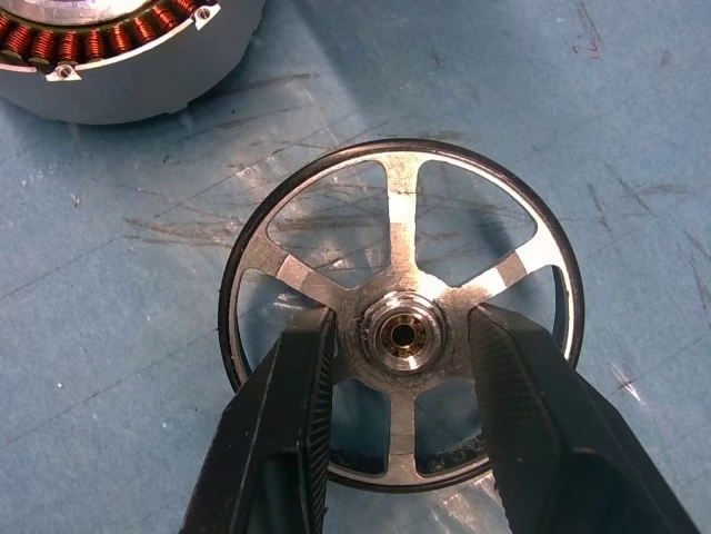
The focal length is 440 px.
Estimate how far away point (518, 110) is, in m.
0.135
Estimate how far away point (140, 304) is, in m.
0.124
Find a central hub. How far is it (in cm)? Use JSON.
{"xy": [403, 325], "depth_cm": 9.6}
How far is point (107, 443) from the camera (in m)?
0.120
